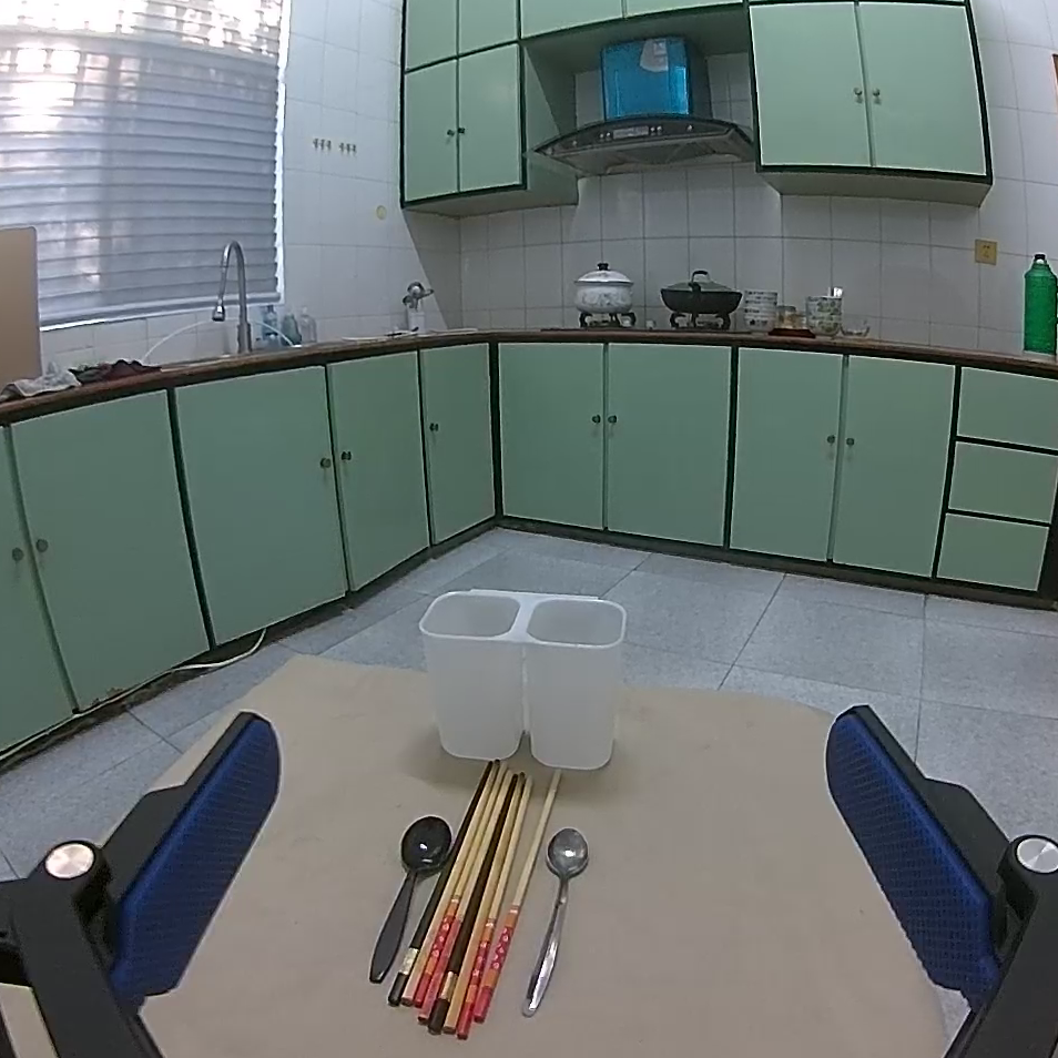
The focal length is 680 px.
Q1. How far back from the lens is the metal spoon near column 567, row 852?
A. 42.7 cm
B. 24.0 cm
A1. A

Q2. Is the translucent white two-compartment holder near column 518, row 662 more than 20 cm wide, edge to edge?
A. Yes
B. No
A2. B

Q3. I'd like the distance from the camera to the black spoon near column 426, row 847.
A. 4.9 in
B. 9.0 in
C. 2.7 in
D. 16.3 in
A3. D

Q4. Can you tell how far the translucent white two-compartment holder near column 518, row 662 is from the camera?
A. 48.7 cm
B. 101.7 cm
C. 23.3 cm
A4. A

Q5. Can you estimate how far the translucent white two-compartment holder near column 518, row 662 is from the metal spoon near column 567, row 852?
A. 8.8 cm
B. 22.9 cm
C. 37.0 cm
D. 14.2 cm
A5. D

